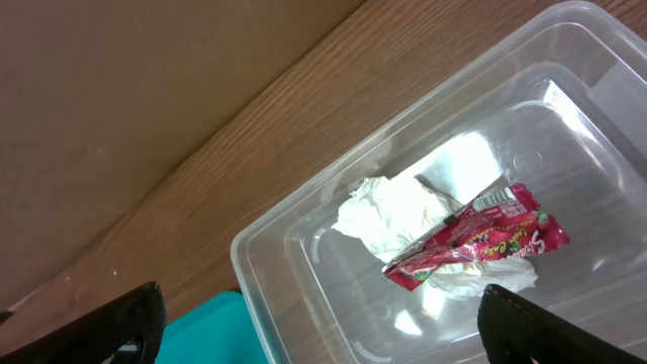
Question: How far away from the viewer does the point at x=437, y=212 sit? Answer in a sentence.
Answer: I'd say 280mm.

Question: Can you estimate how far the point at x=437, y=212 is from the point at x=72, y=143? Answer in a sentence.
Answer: My estimate is 394mm.

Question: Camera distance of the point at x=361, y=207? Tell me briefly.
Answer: 314mm or so.

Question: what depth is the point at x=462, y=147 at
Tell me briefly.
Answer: 306mm.

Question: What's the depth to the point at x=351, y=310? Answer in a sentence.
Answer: The depth is 348mm.

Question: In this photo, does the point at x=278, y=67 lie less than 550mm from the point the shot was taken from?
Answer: Yes

